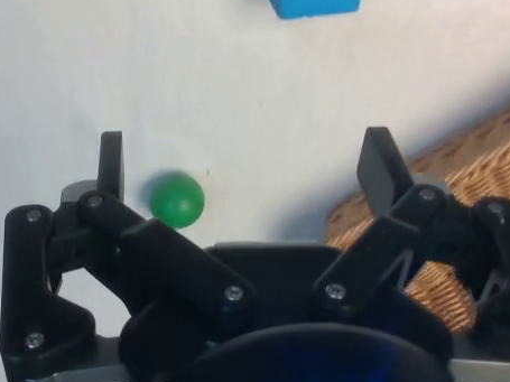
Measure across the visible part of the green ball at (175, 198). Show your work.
True span ≈ 4.2 cm
Endpoints: (155, 184), (199, 214)
Span in the image = √((199 - 155)² + (214 - 184)²) = 53 px
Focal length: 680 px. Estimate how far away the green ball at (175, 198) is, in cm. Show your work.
Distance from the camera = focal length · true span / span in the image = 680 · 4.2 / 53 = 53.9 cm
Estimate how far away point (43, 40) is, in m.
0.471
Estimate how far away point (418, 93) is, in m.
0.522
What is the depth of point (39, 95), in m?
0.497
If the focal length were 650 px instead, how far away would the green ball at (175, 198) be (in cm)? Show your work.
Distance from the camera = focal length · true span / span in the image = 650 · 4.2 / 53 = 51.5 cm
